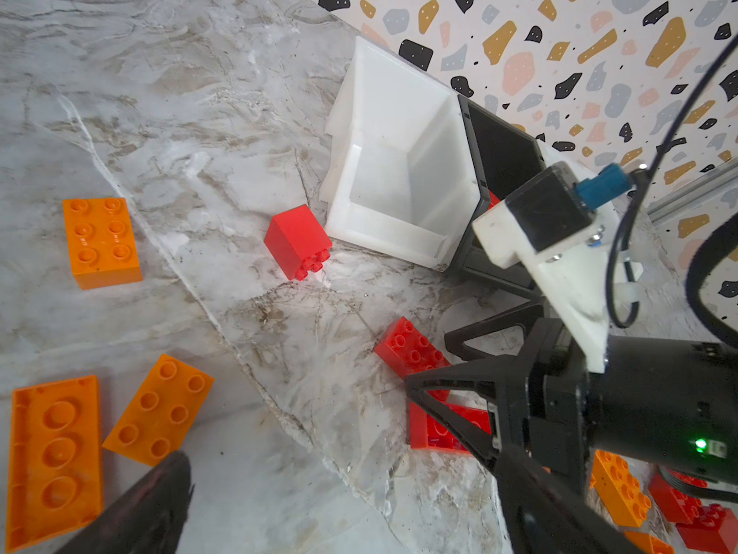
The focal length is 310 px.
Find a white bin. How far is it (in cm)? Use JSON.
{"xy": [398, 189], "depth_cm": 34.8}
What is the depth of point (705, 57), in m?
0.487
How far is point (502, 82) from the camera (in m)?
0.539
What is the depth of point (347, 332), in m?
0.251
